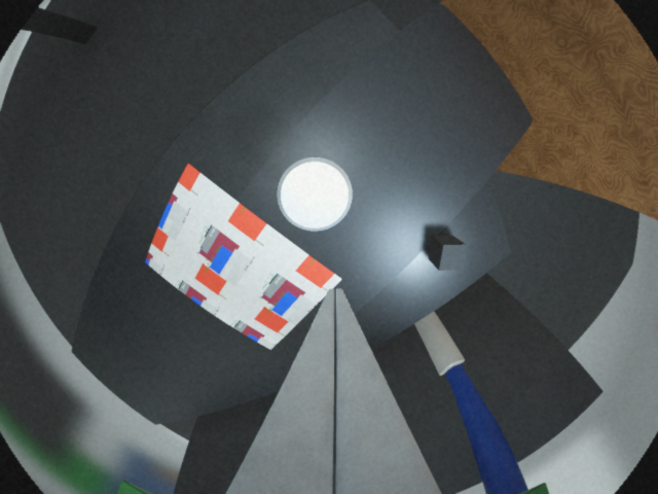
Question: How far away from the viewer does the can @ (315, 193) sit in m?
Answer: 0.196 meters

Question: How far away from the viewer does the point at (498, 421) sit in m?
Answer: 0.280 meters

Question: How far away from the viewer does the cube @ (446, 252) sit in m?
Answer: 0.312 meters

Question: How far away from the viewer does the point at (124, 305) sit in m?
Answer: 0.382 meters

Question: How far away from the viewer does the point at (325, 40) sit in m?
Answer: 0.234 meters

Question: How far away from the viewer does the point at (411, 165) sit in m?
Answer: 0.305 meters

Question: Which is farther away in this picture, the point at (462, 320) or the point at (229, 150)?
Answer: The point at (462, 320)

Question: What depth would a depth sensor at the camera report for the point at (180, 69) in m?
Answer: 0.902 meters

